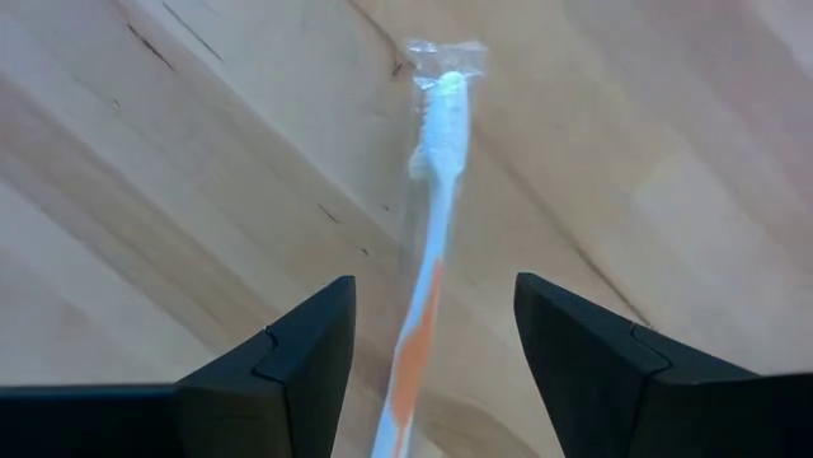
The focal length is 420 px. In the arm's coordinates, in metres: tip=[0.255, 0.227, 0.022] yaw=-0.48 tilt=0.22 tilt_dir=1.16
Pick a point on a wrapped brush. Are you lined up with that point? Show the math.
Wrapped brush: at (426, 255)
Spot straight below the gripper: (436, 264)
Error right in the picture ≈ -0.003 m
Error up in the picture ≈ 0.003 m
Picture right, in the arm's axes = (cos(yaw), sin(yaw)) = (cos(-0.48), sin(-0.48)) = (0.887, -0.462)
Picture up, in the arm's axes = (-sin(yaw), cos(yaw)) = (0.462, 0.887)
Move = error right × picture right + error up × picture up = -0.003 × (0.887, -0.462) + 0.003 × (0.462, 0.887) = (-0.001, 0.004) m
New position = tip + move = (0.255, 0.227) + (-0.001, 0.004) = (0.254, 0.231) m
Distance to move = √((-0.001)² + 0.004²) = 0.004 m
Lined up (within 0.02 m)? 0.004 < 0.02, so yes
